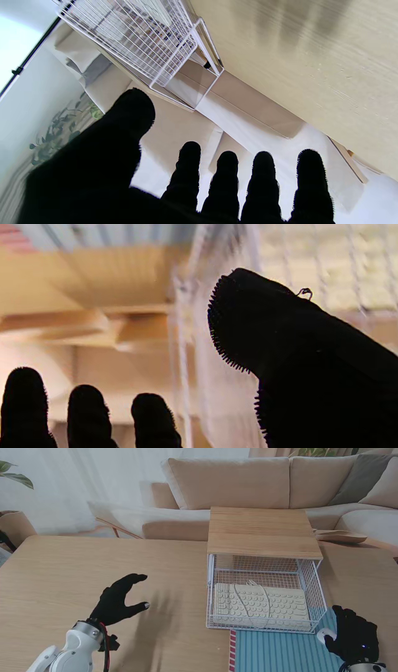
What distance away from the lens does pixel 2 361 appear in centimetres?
62.9

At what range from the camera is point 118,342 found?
0.59m

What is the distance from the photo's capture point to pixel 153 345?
602 millimetres

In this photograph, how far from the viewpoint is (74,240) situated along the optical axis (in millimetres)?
242

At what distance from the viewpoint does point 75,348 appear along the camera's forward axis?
64.6 cm

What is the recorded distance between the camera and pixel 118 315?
1.964 feet

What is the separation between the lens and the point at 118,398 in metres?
0.60

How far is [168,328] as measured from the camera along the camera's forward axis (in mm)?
601

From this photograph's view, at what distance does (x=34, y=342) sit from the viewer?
2.112 feet
